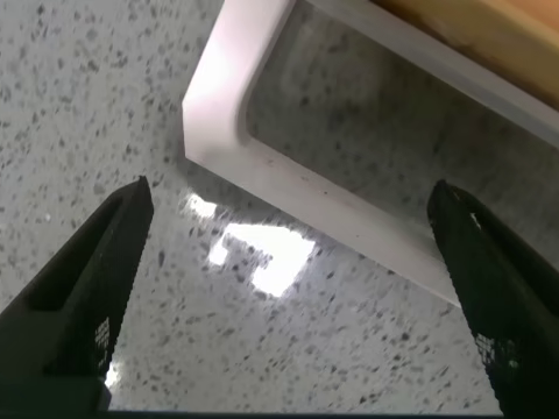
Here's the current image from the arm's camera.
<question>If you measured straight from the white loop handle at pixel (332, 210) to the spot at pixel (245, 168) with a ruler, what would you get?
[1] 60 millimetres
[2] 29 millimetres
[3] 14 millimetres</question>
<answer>[2]</answer>
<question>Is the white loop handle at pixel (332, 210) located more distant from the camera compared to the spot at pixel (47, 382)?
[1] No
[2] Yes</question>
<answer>[2]</answer>
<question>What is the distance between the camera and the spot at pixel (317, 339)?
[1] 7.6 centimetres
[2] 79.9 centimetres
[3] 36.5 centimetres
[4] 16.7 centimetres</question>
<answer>[4]</answer>
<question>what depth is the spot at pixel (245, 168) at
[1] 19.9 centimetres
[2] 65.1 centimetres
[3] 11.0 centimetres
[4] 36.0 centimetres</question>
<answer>[3]</answer>
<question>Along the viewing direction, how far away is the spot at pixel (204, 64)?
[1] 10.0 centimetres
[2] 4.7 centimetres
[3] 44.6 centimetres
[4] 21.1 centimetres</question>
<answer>[1]</answer>
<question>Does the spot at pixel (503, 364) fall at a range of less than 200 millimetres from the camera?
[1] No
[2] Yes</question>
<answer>[2]</answer>
